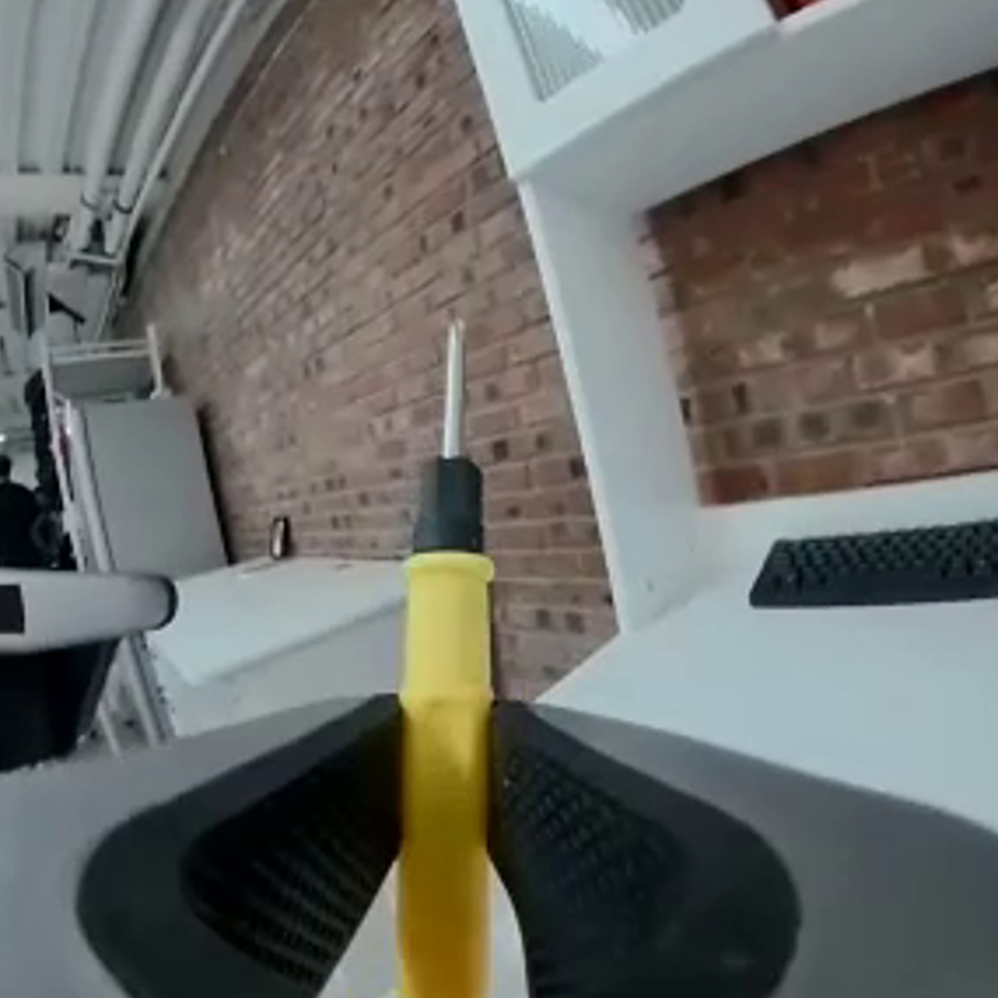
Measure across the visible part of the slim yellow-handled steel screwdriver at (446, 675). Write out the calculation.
Actual span ≈ 1.8 cm
Edge pixels: (404, 675), (491, 676)
Apparent span = √((491 - 404)² + (676 - 675)²) = 87 px
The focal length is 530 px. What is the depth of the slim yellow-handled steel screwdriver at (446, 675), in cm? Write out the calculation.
Depth = focal length · actual span / apparent span = 530 · 1.8 / 87 = 11.0 cm
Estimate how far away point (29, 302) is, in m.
2.961
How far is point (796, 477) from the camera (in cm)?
65.7
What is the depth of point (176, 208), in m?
2.307
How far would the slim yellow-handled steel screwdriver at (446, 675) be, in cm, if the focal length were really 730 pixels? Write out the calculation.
Depth = focal length · actual span / apparent span = 730 · 1.8 / 87 = 15.1 cm
